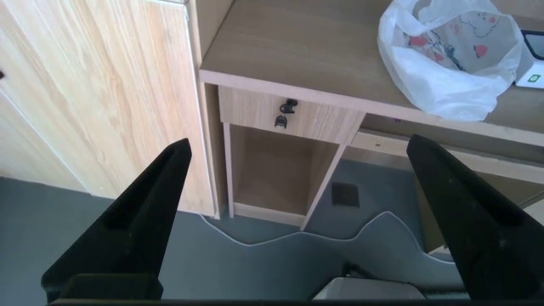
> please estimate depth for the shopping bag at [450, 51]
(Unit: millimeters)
It's roughly 629 mm from the lens.
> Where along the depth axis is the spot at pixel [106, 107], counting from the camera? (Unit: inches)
Roughly 24.5 in from the viewpoint.
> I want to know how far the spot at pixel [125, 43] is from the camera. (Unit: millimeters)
The camera is 492 mm from the spot at pixel [125, 43].
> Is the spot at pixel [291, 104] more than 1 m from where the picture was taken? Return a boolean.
false
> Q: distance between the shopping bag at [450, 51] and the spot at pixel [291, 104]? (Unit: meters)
It comes to 0.395 m.
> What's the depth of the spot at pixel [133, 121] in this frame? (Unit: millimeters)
Estimated at 648 mm.
